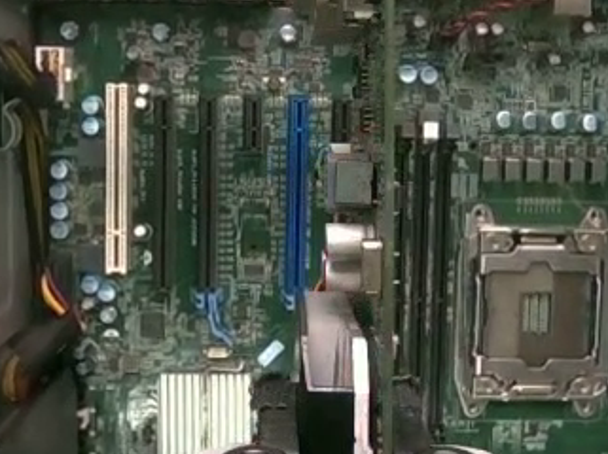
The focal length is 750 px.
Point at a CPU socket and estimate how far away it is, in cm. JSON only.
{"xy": [535, 286], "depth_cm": 35.5}
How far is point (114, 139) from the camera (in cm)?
33.2
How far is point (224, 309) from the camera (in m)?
0.35
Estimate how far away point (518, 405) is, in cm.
36.0
